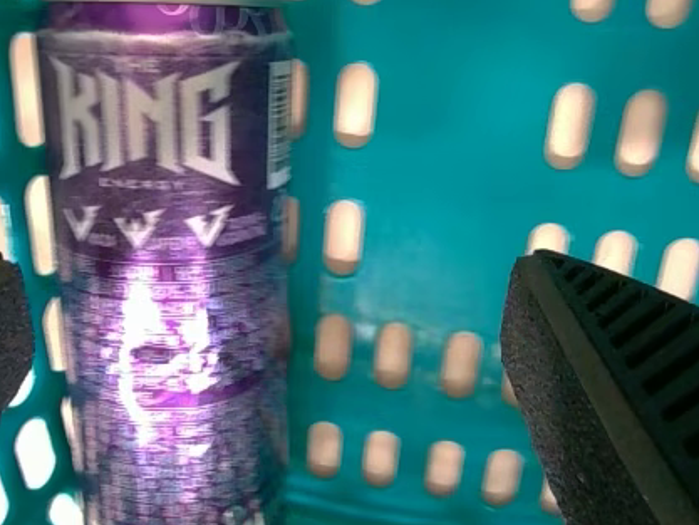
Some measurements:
[request] What is the depth value of pixel (602,163), in cm?
[reply] Maybe 17.1 cm.
[request] Between pixel (133,369) and pixel (52,356), which is nearer the lens?
[reply] Looks like pixel (133,369).
[request] Is pixel (109,42) farther from the camera than pixel (694,108), or is it the other way around?
[reply] Pixel (694,108) is the more distant one.
